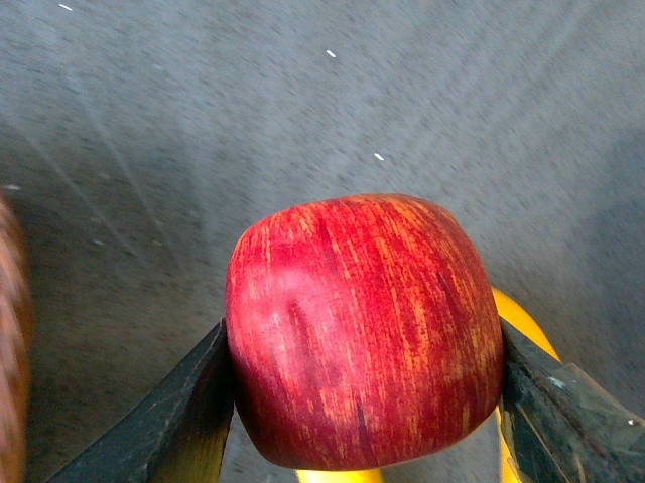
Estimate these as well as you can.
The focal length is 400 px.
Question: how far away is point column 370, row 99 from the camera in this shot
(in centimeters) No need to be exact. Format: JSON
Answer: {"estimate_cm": 29}

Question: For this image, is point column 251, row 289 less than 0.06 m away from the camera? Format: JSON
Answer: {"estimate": false}

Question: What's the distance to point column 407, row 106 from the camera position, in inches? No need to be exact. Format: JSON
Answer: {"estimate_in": 12}

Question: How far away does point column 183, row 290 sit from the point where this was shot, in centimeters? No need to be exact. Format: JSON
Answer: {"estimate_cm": 23}

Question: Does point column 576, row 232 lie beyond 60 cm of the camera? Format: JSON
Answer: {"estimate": false}

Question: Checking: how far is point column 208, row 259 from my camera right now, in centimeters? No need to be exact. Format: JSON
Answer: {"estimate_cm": 24}

